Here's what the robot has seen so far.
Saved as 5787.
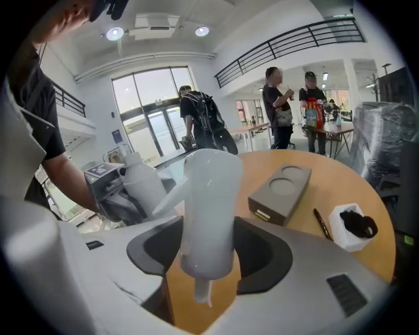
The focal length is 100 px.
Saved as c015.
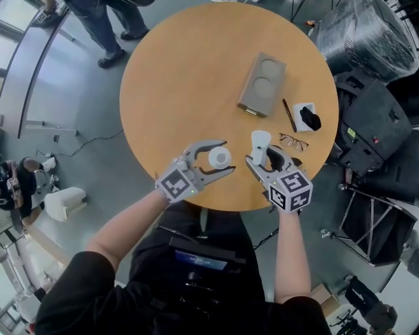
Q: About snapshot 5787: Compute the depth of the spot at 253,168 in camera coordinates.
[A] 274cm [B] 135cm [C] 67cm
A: C
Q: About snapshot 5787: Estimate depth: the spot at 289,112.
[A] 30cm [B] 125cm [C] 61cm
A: B
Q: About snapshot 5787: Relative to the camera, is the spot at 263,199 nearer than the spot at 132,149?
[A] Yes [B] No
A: A
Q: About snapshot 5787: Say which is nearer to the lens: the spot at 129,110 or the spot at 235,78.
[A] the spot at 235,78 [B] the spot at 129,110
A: B
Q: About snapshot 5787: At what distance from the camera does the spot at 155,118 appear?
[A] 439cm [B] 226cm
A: A
